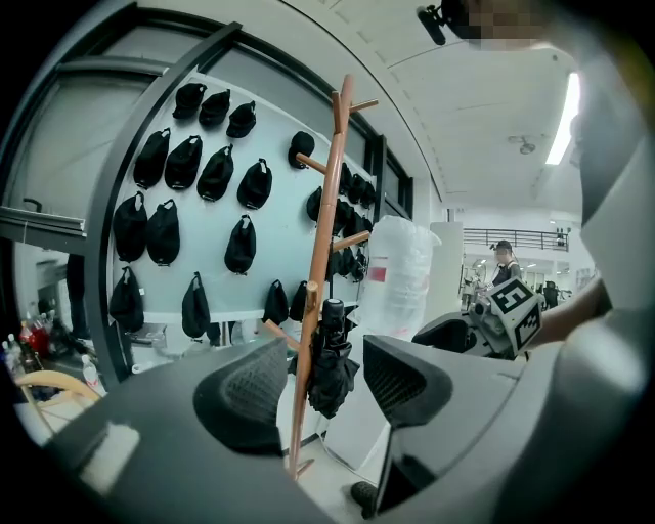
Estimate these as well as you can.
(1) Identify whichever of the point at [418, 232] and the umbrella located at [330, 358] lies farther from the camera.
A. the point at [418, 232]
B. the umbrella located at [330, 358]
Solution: A
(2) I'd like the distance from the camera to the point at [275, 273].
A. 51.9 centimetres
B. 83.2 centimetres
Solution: B
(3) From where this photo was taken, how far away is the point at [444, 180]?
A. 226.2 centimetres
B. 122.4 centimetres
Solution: A
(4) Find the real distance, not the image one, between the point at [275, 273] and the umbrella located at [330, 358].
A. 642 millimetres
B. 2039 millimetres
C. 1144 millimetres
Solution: A
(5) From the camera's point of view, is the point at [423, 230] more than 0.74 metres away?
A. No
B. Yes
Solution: A
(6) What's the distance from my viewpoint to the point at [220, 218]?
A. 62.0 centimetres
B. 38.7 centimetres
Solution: A
